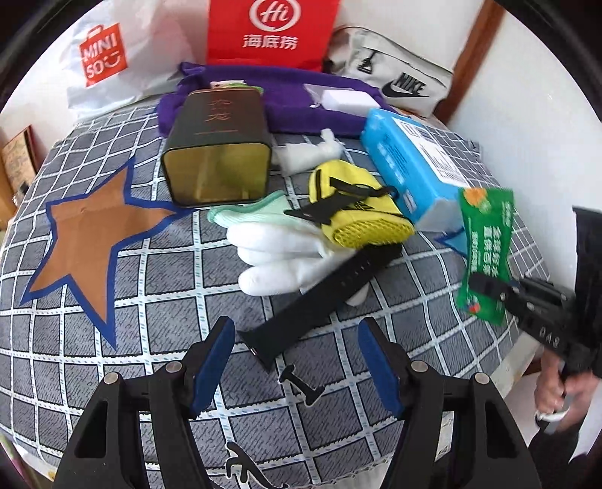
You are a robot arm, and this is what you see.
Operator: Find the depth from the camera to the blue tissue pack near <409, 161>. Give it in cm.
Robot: It's roughly 19.3 cm from the lens.
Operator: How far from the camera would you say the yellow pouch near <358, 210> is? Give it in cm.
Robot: 14.6 cm from the camera.
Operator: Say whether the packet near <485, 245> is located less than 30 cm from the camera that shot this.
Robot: Yes
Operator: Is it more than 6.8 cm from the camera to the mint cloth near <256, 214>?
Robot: Yes
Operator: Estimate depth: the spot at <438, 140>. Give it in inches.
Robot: Around 15.2 in.
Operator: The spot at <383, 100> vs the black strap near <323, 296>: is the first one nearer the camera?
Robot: No
